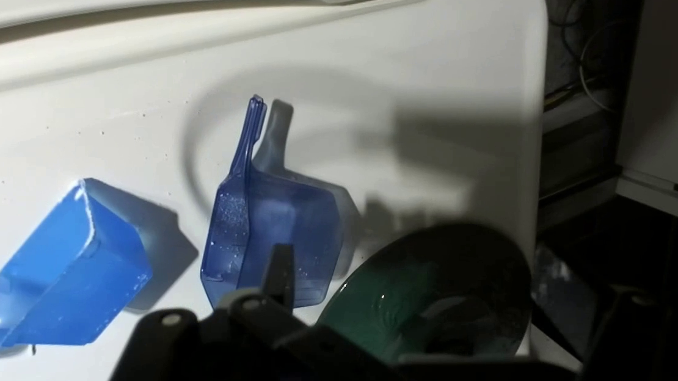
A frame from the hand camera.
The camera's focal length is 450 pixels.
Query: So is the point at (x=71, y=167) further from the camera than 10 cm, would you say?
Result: Yes.
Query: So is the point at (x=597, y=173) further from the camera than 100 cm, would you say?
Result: Yes.
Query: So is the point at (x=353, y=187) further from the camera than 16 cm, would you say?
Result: Yes.
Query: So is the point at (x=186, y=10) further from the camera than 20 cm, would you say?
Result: Yes.
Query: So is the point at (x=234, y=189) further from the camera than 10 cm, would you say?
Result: Yes.
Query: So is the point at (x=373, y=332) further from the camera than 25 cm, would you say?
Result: Yes.
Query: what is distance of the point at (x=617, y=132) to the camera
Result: Along the camera's viewing axis, the point at (x=617, y=132) is 163.0 cm out.
